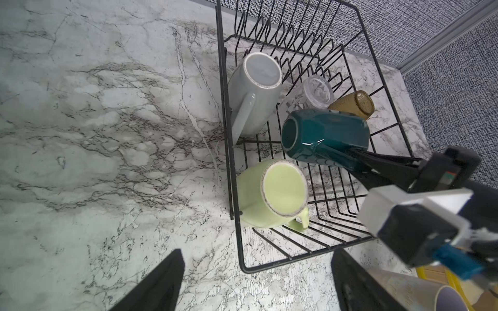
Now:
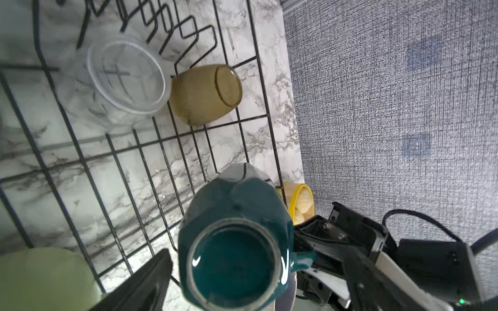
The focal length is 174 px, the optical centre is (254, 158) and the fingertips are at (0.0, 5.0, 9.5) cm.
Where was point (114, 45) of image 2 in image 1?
[313, 79]
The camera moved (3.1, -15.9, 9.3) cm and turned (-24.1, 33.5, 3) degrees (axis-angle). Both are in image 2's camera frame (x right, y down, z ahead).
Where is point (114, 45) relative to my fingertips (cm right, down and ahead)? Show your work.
In image 1: (313, 79)
Lens distortion: small
Corrected for the turn = (313, 79) rotated by (24.1, -33.5, -3) degrees = (200, -38)
Parallax in x = 200 - 114 = 86 px
Pixels from centre = 200 - 254 = -54 px
Depth = (focal length × move right - pixels from centre × move ahead) / parallax = (174 × 3.1 - (-54) × 9.3) / 86 = (539.4 - (-502.2)) / 86 = 1041.6 / 86 = 12.1 cm
Right of the camera ≈ -9.8 cm
Down from the camera ≈ -7.4 cm
From the fingertips = (right, down, depth) - fingertips = (-9.8, -7.4, 12.1) - (0.0, 5.0, 9.5) = (-9.8, -12.4, 2.6) cm
Would the fingertips close on that exact spot? no
